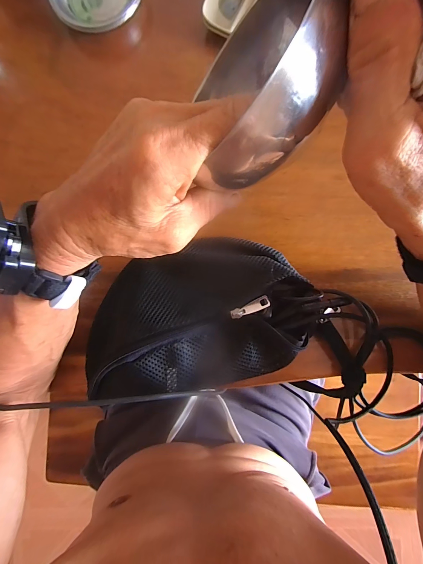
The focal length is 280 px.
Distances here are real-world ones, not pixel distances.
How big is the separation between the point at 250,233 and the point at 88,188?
218mm

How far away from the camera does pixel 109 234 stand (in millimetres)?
163

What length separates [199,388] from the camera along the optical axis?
294 millimetres

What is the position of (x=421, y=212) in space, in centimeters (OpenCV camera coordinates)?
(10.7, -3.5, 14.1)

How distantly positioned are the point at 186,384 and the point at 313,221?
0.777 ft

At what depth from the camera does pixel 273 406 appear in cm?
48.8

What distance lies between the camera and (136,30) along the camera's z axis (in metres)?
0.365

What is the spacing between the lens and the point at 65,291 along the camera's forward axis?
187 mm

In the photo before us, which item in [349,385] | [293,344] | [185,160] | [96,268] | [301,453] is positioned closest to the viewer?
[185,160]

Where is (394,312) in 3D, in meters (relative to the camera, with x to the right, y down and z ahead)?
(0.213, 0.035, 0.323)

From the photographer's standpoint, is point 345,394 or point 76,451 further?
point 76,451

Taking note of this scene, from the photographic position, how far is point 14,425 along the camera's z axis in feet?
0.800

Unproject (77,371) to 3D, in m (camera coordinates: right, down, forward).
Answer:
(-0.174, 0.116, 0.359)

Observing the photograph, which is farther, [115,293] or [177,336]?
[115,293]

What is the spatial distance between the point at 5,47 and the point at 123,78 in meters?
0.173

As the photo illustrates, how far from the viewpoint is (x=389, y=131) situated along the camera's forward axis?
0.117 meters

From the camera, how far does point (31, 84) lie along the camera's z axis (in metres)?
0.356

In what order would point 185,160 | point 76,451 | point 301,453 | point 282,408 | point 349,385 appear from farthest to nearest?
point 76,451, point 282,408, point 301,453, point 349,385, point 185,160

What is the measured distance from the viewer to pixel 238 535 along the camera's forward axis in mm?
216

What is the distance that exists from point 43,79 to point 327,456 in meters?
0.798

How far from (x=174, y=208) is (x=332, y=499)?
26.17 inches

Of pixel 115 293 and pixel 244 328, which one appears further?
pixel 115 293

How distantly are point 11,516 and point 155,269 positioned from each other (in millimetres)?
228
